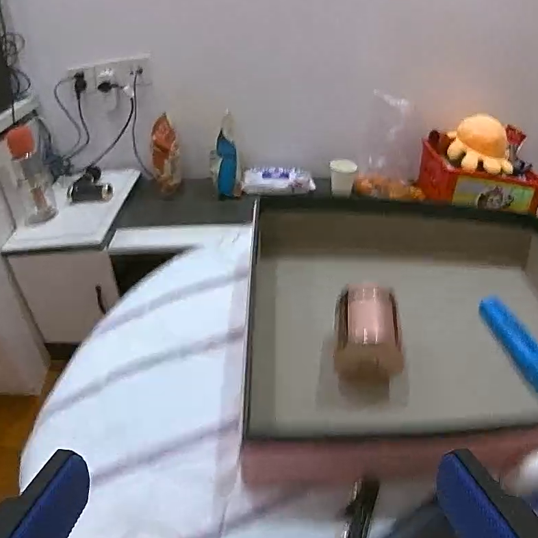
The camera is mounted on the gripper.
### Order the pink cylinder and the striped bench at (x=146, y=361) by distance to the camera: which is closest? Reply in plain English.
Pretty sure it's the pink cylinder.

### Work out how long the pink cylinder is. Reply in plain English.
Maybe 2.7 in.

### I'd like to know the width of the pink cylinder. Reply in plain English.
About 1.7 in across.

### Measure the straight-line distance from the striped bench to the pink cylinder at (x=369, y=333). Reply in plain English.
That's roughly 6.1 in.

